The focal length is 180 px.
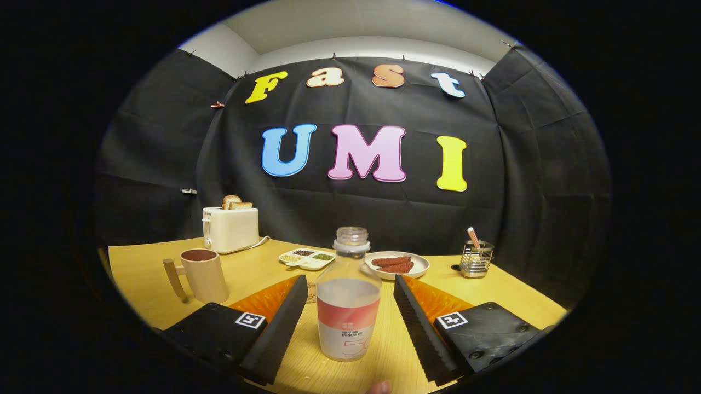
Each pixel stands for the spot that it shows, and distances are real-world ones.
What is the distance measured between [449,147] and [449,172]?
0.471 ft

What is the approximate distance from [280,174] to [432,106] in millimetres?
881

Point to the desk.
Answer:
(142, 274)

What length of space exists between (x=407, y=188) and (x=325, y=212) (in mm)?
375

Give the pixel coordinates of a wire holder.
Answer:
[476, 258]

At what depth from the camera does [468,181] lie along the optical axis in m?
0.700

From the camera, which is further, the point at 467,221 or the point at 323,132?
the point at 323,132

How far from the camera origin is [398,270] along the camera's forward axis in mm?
438

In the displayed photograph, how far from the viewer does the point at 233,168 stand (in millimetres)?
880

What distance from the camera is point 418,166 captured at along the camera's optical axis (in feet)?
2.408

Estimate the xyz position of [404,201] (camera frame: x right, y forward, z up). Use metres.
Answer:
(0.204, 0.734, 0.012)

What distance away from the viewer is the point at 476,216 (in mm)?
686

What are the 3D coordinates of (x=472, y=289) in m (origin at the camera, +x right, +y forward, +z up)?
(0.281, 0.315, -0.234)

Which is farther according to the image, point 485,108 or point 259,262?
point 485,108

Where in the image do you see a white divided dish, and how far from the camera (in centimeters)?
(306, 258), 46.9 centimeters

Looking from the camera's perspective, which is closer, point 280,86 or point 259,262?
point 259,262

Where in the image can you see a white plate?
(419,269)

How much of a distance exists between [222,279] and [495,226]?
1.008 metres

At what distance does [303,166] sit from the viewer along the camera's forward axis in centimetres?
80.7

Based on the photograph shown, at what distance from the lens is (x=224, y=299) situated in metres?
0.203

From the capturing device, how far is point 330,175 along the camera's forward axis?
0.783 meters

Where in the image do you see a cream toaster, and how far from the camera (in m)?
[230, 228], 0.477 m
